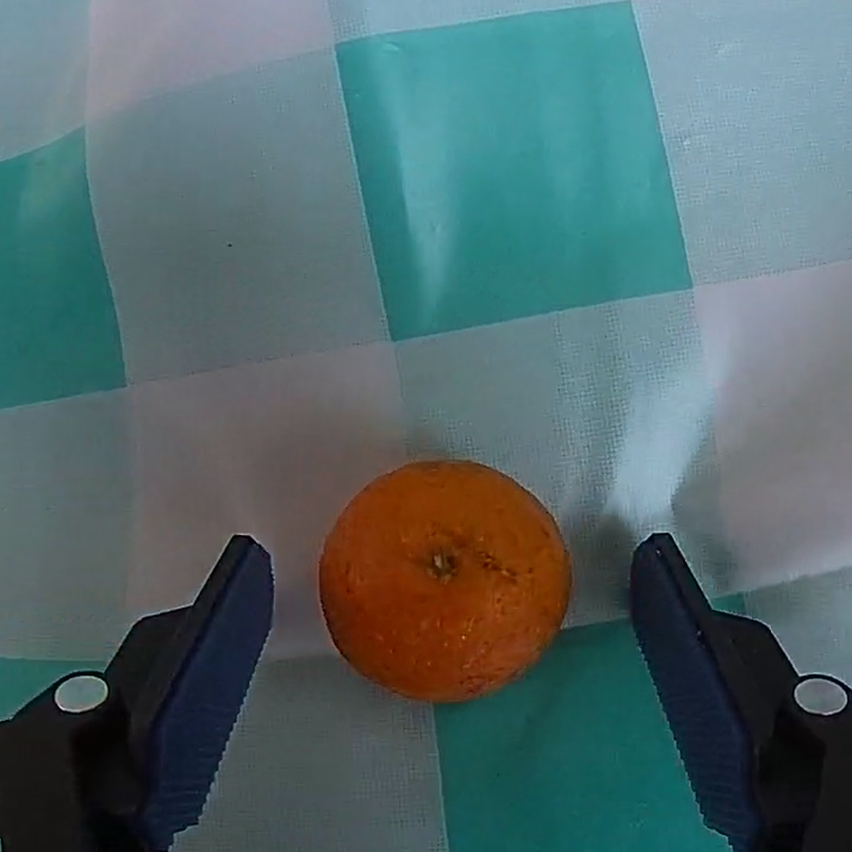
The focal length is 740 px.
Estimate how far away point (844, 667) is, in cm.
10.3
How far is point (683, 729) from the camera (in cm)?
8.9
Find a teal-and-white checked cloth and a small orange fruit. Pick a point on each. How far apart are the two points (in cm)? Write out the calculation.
Teal-and-white checked cloth: pixel (701, 76), depth ≈ 12.3 cm
Small orange fruit: pixel (443, 566), depth ≈ 9.7 cm
Gap in the image plane ≈ 9.4 cm
Depth gap = 12.3 - 9.7 = 2.6 cm
Straight-line distance = sqrt(gap in the image plane^2 + depth gap^2) = sqrt(9.4^2 + 2.6^2) = 9.8 cm
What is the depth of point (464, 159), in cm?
12.9
